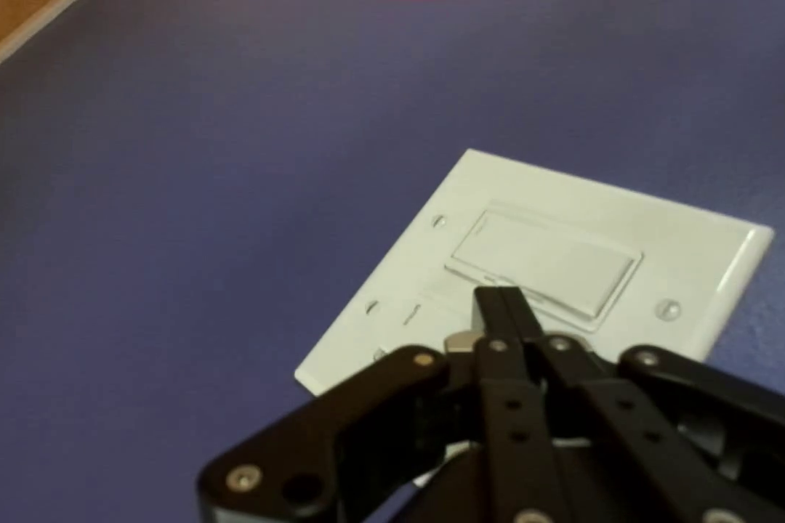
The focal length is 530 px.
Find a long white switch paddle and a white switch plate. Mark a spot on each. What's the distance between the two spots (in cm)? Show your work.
Long white switch paddle: at (545, 262), depth ≈ 19.4 cm
White switch plate: at (690, 240), depth ≈ 17.4 cm
Difference across the image ≈ 4.3 cm
Depth difference = 19.4 - 17.4 = 2.0 cm
Total distance = sqrt(difference across the image^2 + depth difference^2) = sqrt(4.3^2 + 2.0^2) = 4.7 cm
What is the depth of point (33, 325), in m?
0.33
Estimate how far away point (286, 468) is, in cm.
8.7
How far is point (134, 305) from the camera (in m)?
0.29
